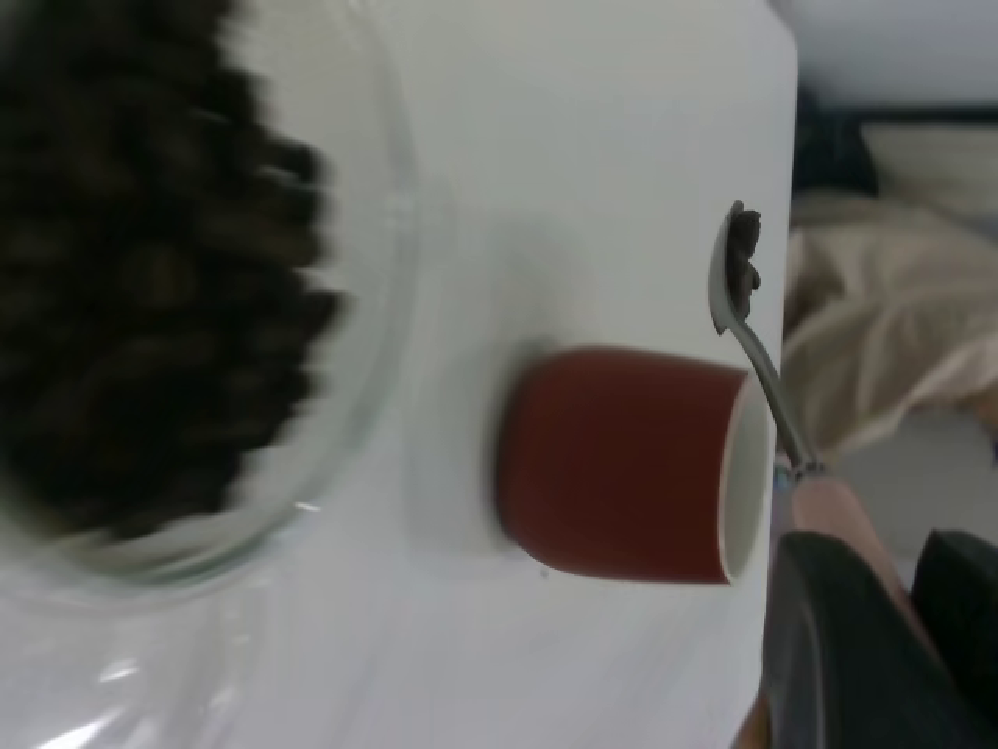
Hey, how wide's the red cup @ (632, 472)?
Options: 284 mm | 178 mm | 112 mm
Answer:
112 mm
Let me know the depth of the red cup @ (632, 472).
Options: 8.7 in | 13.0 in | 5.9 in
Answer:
13.0 in
